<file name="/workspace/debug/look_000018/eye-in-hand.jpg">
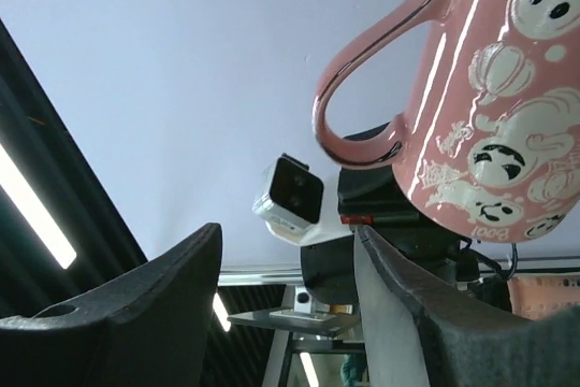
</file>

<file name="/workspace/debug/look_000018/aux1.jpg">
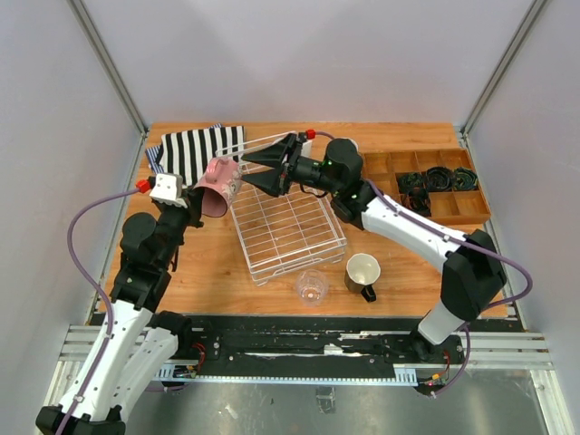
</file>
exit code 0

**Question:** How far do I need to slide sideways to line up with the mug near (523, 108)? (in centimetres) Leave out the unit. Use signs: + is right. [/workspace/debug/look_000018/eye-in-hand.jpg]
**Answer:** 8

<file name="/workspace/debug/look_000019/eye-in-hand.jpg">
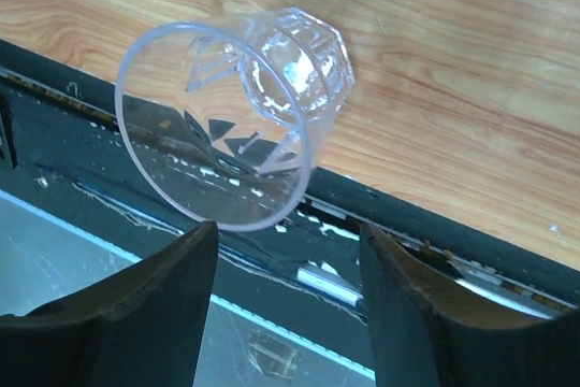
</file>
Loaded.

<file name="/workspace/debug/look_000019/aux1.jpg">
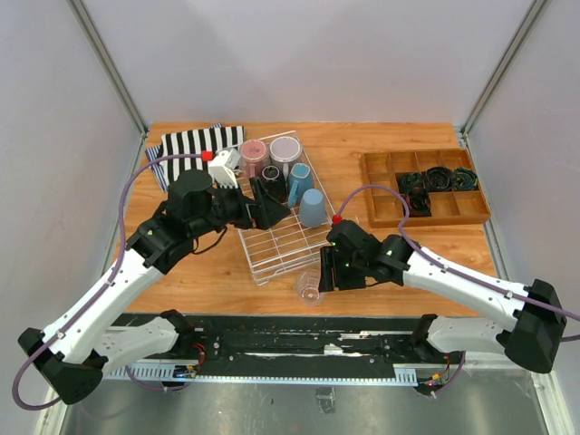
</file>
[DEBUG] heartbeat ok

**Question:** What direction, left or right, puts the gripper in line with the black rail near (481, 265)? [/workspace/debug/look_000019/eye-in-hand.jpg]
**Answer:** right

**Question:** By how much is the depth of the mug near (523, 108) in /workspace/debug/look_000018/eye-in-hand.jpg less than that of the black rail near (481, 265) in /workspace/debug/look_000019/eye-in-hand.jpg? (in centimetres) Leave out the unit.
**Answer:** 11

